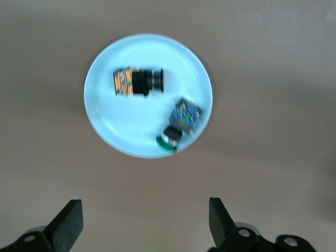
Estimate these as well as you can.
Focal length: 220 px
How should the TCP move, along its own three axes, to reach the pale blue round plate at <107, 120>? Left by 0.075 metres, up by 0.049 metres, forward by 0.183 metres.
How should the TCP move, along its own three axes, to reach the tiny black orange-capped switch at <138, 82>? Left by 0.019 metres, up by 0.103 metres, forward by 0.132 metres.
